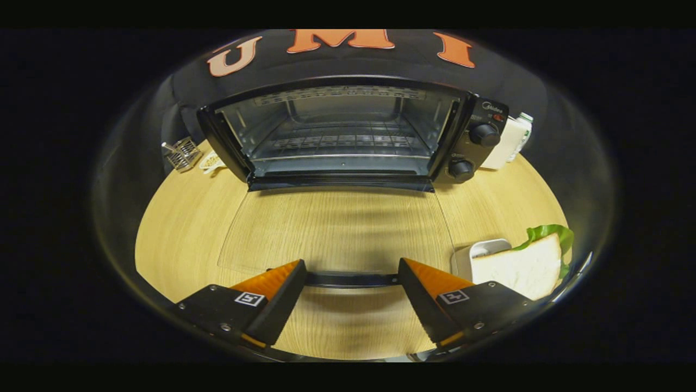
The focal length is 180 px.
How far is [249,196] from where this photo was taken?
0.277 m

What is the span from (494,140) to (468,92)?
2.67 inches

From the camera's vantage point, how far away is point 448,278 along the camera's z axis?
0.103 m

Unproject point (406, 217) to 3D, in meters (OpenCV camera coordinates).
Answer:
(0.079, 0.024, 0.250)

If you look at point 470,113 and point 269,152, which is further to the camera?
point 269,152

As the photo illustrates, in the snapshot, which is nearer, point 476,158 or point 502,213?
point 476,158

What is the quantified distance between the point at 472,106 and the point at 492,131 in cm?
3.8

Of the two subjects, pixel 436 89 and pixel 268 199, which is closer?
pixel 436 89

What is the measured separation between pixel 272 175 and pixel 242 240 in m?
0.129

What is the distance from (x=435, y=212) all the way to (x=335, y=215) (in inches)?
5.96

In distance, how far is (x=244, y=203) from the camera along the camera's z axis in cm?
27.0

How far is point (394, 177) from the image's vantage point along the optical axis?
0.254 meters

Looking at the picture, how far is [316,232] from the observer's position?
0.792 feet

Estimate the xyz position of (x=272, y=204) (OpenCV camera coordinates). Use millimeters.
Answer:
(-129, 3, 267)

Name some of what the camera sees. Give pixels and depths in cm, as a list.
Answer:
- white plate [479,253]: 19.6 cm

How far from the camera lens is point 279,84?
0.382ft

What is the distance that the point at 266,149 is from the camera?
0.262 meters

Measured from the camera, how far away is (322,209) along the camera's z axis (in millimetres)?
260
